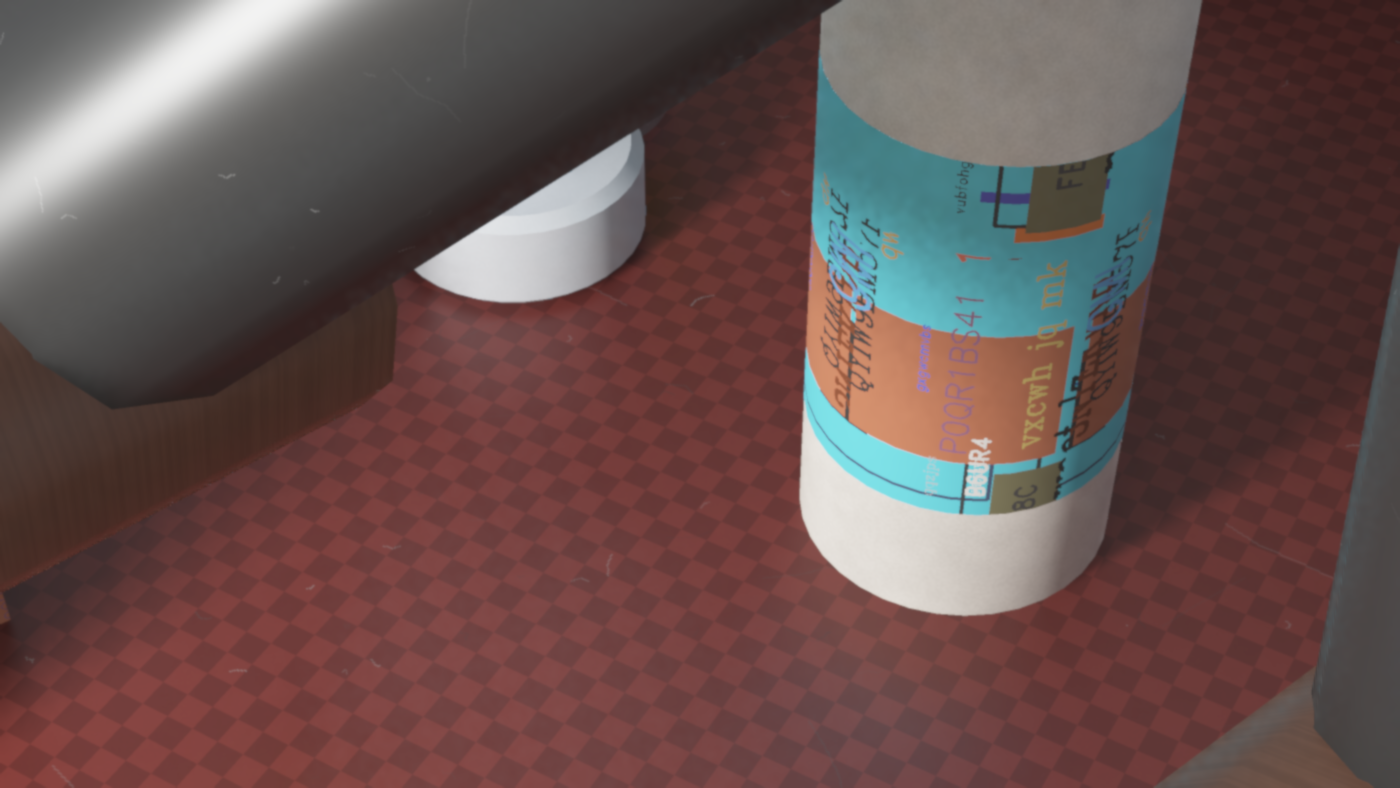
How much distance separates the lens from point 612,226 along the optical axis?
27.84 inches

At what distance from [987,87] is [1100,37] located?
2.7 centimetres

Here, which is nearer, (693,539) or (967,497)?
(967,497)

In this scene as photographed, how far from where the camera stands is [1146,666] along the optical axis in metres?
0.61

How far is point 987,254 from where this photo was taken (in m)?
0.53

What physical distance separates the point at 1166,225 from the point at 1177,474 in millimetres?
114

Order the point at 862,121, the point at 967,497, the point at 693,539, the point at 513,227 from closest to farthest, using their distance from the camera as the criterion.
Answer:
the point at 862,121
the point at 967,497
the point at 693,539
the point at 513,227

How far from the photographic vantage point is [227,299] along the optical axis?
30.6 centimetres

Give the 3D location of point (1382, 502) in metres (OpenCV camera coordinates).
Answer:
(0.098, 0.016, 0.328)

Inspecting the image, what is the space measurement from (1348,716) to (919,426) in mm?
231

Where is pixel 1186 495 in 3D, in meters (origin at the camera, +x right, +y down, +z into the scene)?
(0.140, 0.029, 0.655)

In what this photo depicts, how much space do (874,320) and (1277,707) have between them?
19.7 cm

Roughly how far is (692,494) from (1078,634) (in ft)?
0.38

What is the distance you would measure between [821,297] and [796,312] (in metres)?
0.13

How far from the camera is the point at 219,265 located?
300 mm

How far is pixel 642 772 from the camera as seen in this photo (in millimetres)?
584

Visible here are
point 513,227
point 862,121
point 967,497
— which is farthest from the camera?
point 513,227

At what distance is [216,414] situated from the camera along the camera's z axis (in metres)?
0.34

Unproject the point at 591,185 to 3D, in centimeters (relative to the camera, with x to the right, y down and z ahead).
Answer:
(-3.3, -6.4, 70.1)

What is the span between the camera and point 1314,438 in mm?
671

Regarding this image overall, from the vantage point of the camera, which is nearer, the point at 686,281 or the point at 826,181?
the point at 826,181

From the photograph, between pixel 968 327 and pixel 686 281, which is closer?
pixel 968 327

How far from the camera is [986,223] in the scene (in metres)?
0.53
